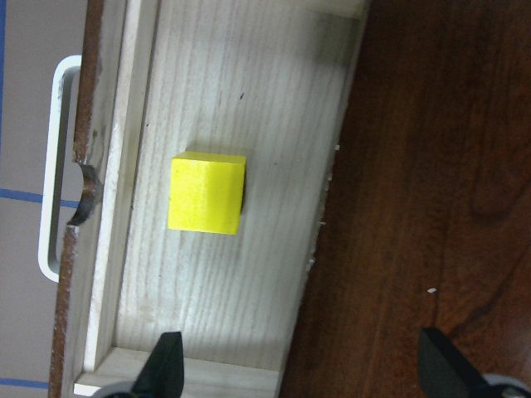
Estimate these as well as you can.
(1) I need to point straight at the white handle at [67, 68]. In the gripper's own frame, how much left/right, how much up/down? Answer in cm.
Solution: Go 14.7 cm to the left and 13.4 cm up.
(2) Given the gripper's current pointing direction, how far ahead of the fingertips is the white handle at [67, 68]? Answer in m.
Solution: 0.111 m ahead.
